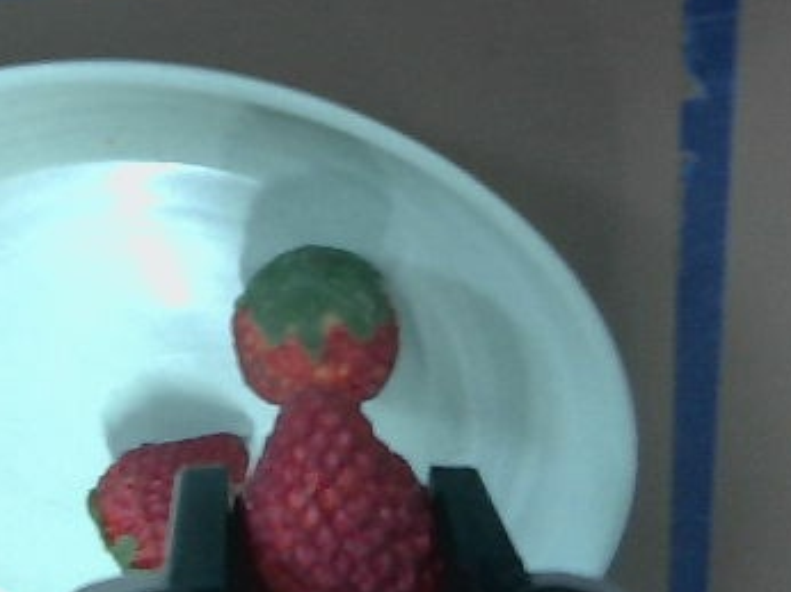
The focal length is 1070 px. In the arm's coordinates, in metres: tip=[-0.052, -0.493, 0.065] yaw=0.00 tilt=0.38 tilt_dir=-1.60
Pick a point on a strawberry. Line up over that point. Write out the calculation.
Strawberry: pixel (312, 316)
Spot straight below the gripper: (332, 527)
Offset right in the picture ~ -0.002 m
Offset up in the picture ~ 0.009 m
Picture right, in the arm's axes = (cos(yaw), sin(yaw)) = (cos(0.00), sin(0.00)) = (1.000, 0.000)
Picture up, in the arm's axes = (-sin(yaw), cos(yaw)) = (0.000, 1.000)
Move = offset right * picture right + offset up * picture up = -0.002 * (1.000, 0.000) + 0.009 * (0.000, 1.000) = (-0.002, 0.009) m
Goal = tip + move = (-0.052, -0.493) + (-0.002, 0.009) = (-0.054, -0.484) m
Length of the move = sqrt((-0.002)**2 + 0.009**2) = 0.009 m
Already lined up (within 0.02 m)? 0.009 < 0.02, so yes
